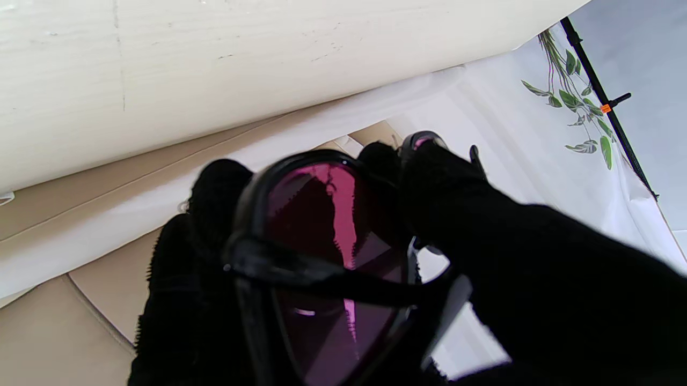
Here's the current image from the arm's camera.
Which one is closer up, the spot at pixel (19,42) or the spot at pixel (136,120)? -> the spot at pixel (19,42)
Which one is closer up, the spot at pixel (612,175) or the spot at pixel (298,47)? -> the spot at pixel (298,47)
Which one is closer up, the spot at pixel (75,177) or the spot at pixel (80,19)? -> the spot at pixel (80,19)
